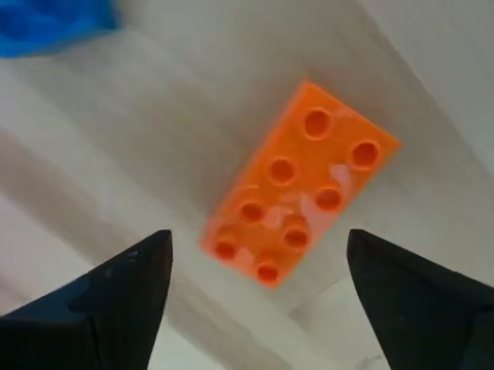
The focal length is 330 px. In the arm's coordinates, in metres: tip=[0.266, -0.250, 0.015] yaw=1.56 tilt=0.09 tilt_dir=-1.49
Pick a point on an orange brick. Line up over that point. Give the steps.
Orange brick: pixel (300, 195)
Spot straight below the gripper: (267, 246)
Offset right in the image ≈ 0.010 m
Offset up in the image ≈ 0.018 m
Image right, in the arm's axes = (cos(yaw), sin(yaw)) = (cos(1.56), sin(1.56)) = (0.011, 1.000)
Image up, in the arm's axes = (-sin(yaw), cos(yaw)) = (-1.000, 0.011)
Move = offset right × image right + offset up × image up = 0.010 × (0.011, 1.000) + 0.018 × (-1.000, 0.011) = (-0.018, 0.010) m
New position = tip + move = (0.266, -0.250) + (-0.018, 0.010) = (0.248, -0.240) m
Distance to move = √((-0.018)² + 0.010²) = 0.021 m
Lined up before moving (within 0.02 m)? 0.021 ≥ 0.02, so no
